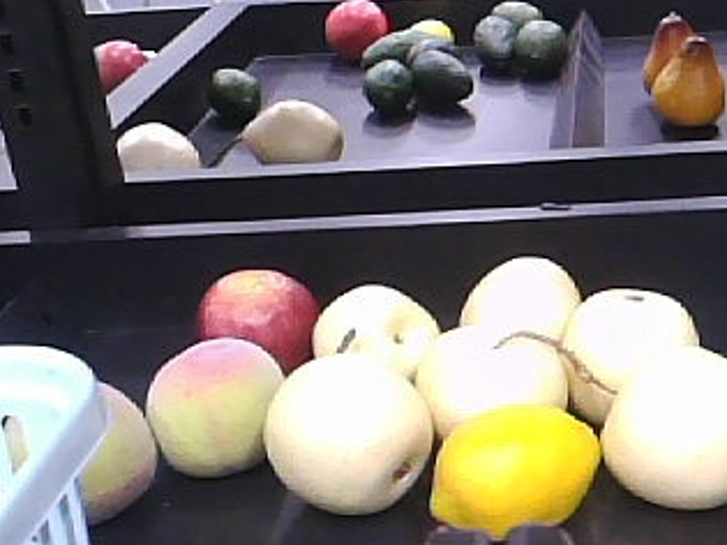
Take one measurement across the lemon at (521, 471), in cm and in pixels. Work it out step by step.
Actual size ≈ 7.7 cm
Edge pixels: (441, 448), (590, 491)
Size in pixels = sqrt((590 - 441)^2 + (491 - 448)^2) = 155 px
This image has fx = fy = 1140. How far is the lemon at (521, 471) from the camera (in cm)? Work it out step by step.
Depth = focal length * actual size / size in pixels = 1140 * 7.7 / 155 = 56.6 cm
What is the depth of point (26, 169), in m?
0.815
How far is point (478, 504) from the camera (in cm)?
54.0
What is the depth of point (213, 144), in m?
1.236
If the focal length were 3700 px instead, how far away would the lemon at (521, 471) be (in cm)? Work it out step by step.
Depth = focal length * actual size / size in pixels = 3700 * 7.7 / 155 = 183.8 cm
